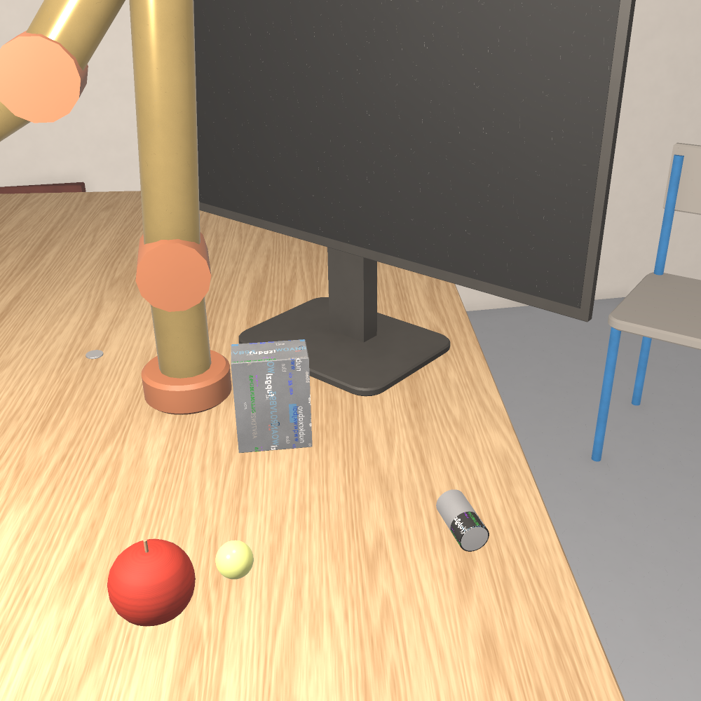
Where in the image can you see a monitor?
(413,154)

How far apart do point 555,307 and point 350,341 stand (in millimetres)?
284

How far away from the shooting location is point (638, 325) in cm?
214.7

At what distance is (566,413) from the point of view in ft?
8.606

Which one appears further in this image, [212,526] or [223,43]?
[223,43]

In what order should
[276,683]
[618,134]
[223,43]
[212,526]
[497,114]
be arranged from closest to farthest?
[276,683] → [212,526] → [497,114] → [223,43] → [618,134]

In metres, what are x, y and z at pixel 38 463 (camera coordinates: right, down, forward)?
(-0.297, 0.108, 0.772)

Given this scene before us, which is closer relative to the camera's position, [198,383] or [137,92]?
[137,92]

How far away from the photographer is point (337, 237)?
0.922m

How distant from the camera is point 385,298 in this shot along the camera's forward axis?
110.9cm

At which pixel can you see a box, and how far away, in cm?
(271, 395), 75.9 cm

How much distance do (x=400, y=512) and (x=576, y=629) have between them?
178mm

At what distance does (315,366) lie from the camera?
0.917 metres

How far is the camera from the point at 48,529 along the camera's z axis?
68.6 centimetres

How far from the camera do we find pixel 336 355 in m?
0.941

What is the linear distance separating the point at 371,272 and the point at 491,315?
2.421 m

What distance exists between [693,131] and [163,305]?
115.41 inches

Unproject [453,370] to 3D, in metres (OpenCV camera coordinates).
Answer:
(0.117, 0.023, 0.927)

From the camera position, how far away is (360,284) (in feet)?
3.081
